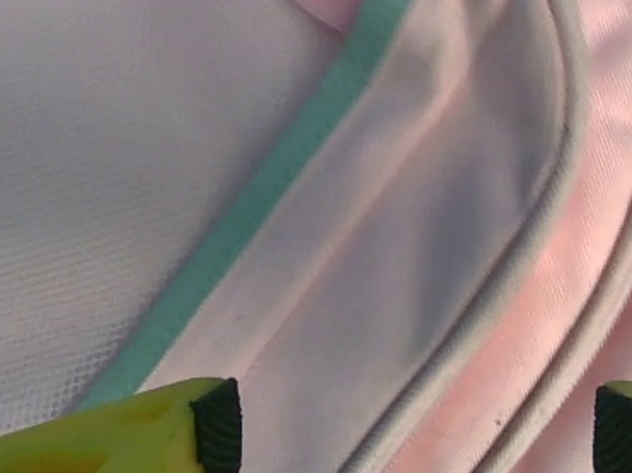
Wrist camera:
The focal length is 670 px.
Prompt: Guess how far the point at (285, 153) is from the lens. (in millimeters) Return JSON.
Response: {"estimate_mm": 151}

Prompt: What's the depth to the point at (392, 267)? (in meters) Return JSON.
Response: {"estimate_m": 0.15}

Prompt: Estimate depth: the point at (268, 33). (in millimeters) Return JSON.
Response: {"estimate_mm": 148}

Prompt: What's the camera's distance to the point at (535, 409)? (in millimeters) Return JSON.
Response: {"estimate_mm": 154}

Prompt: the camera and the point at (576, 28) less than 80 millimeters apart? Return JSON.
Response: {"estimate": false}

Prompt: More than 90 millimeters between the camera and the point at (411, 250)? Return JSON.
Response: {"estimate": true}

